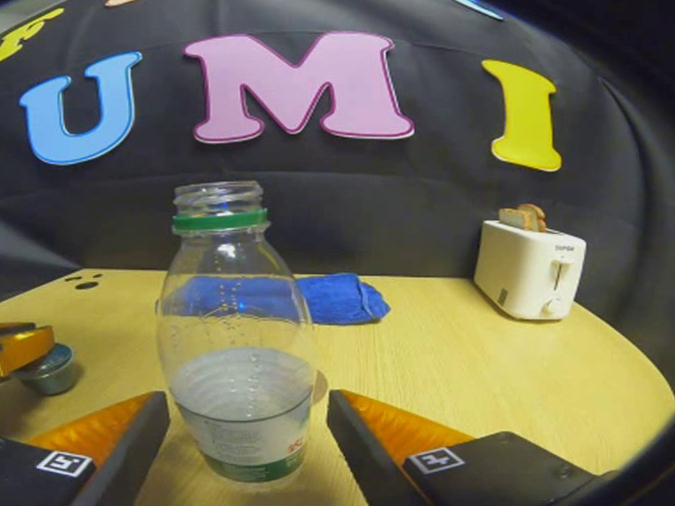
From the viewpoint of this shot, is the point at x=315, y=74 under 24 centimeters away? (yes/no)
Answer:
no
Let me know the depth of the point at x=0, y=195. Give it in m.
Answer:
0.415 meters
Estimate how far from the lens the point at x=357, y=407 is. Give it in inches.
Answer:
5.1 inches
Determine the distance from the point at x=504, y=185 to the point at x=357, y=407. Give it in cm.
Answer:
58.0 centimeters
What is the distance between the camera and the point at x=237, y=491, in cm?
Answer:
14.1 centimeters
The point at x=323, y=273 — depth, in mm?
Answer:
617 millimeters
